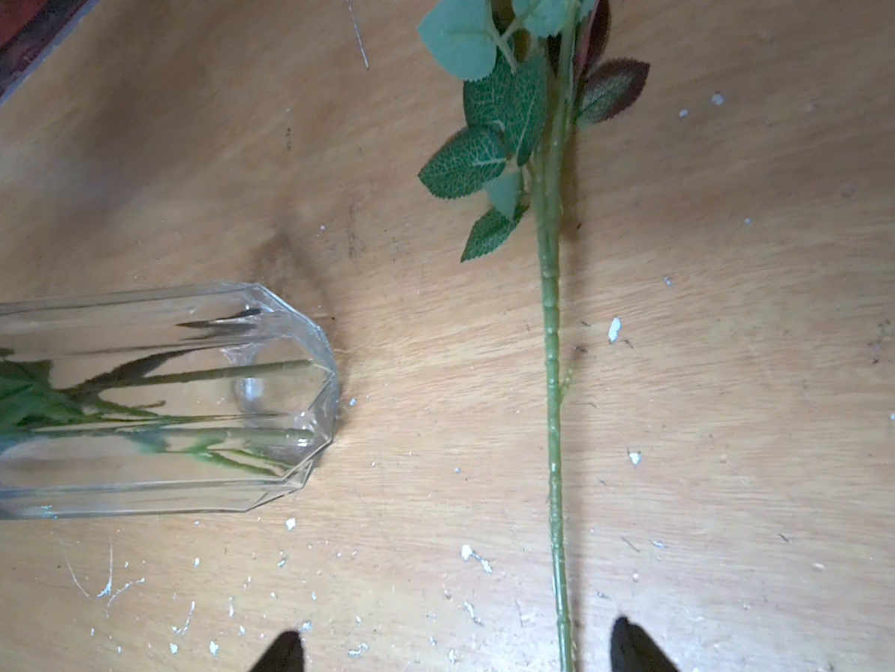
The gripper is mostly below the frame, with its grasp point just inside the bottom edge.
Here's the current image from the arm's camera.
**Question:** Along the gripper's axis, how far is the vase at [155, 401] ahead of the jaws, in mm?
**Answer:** ~111 millimeters.

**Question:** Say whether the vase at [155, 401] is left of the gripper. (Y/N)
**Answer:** Y.

